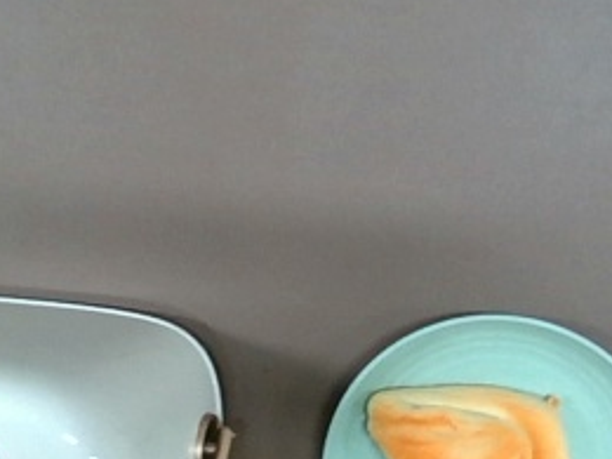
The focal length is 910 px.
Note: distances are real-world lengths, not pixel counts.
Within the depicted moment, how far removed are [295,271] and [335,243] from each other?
0.097 ft

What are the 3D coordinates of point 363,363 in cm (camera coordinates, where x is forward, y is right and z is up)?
(53.3, 3.5, -8.0)

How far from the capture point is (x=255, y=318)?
0.546 meters

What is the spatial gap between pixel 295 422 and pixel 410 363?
0.084m

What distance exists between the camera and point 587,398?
497 mm

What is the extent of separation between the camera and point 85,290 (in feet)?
1.863

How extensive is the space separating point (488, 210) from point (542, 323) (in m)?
0.072

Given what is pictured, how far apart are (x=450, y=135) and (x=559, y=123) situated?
60mm

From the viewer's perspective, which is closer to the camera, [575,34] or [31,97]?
[575,34]

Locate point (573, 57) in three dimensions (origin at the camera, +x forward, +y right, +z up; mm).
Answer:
(492, 146, 93)

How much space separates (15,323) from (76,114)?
0.131 m

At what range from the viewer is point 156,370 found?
480 mm

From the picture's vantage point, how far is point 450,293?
51.8 cm

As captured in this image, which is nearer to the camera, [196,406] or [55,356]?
[55,356]

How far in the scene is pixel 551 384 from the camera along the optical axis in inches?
19.75

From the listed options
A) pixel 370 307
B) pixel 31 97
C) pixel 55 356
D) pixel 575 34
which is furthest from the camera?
pixel 31 97

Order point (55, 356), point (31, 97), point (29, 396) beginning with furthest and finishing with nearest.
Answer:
point (31, 97)
point (55, 356)
point (29, 396)

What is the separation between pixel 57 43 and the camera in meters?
0.557

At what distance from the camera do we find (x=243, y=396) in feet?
1.811

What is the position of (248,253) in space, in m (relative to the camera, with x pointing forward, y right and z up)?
(0.543, -0.033, -0.015)

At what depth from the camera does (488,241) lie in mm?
511

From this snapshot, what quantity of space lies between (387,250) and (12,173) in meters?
0.232

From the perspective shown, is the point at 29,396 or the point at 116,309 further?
the point at 116,309
